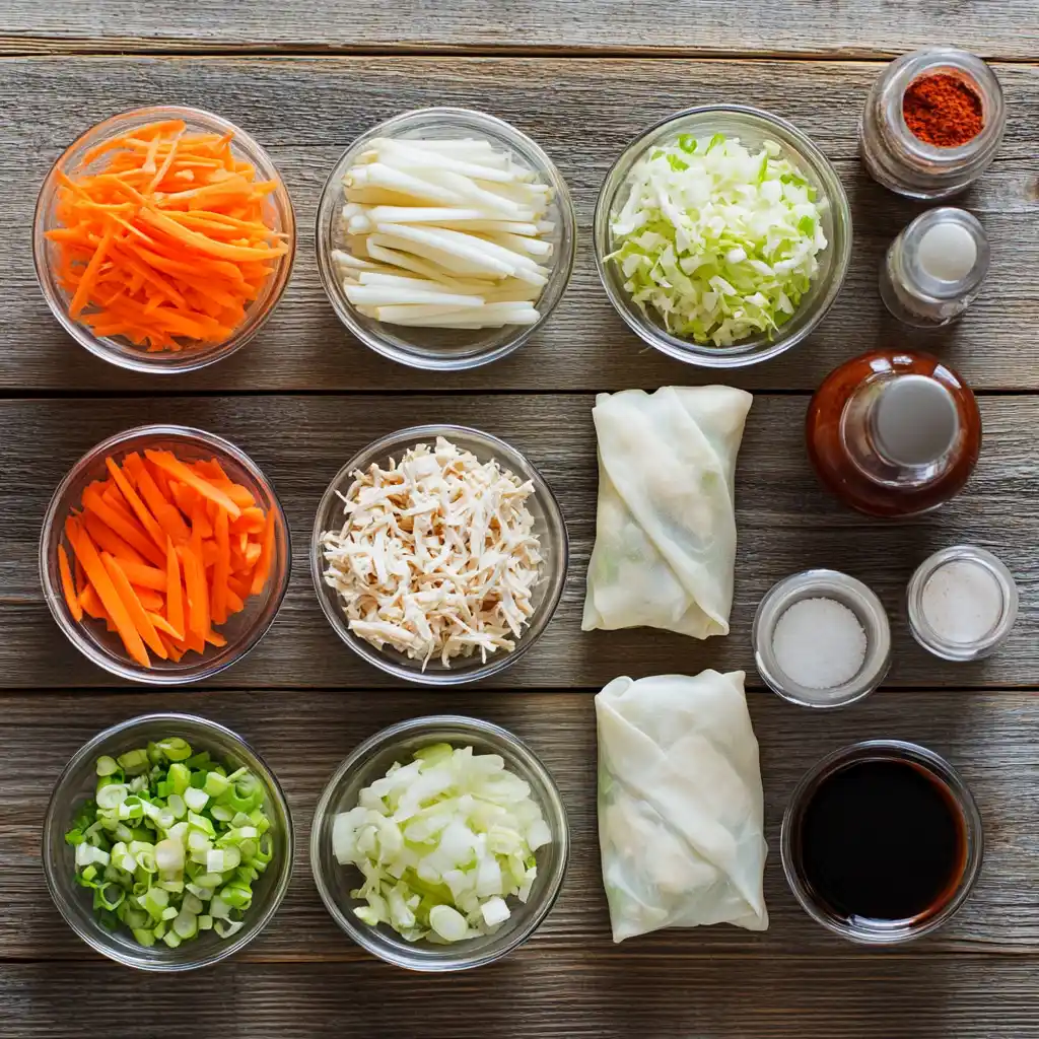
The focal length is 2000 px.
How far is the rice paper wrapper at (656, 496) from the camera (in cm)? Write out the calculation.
Endpoints: (676, 386), (660, 629)
Actual size ≈ 11.4 cm
Size in the image = √((676 − 660)² + (629 − 386)²) = 244 px
Distance from the camera = focal length × actual size / size in the image = 2000 × 11.4 / 244 = 93.4 cm
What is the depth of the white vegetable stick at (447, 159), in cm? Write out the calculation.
Endpoints: (373, 148), (521, 168)
Actual size ≈ 6.8 cm
Size in the image = √((521 − 373)² + (168 − 148)²) = 149 px
Distance from the camera = focal length × actual size / size in the image = 2000 × 6.8 / 149 = 91.3 cm
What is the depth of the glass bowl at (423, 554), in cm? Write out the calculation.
Endpoints: (439, 424), (439, 685)
Actual size ≈ 12.1 cm
Size in the image = 685 − 424 = 261 px
Distance from the camera = focal length × actual size / size in the image = 2000 × 12.1 / 261 = 92.7 cm
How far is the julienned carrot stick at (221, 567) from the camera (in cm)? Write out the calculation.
Endpoints: (220, 510), (219, 625)
Actual size ≈ 5.1 cm
Size in the image = √((220 − 219)² + (625 − 510)²) = 115 px
Distance from the camera = focal length × actual size / size in the image = 2000 × 5.1 / 115 = 88.7 cm
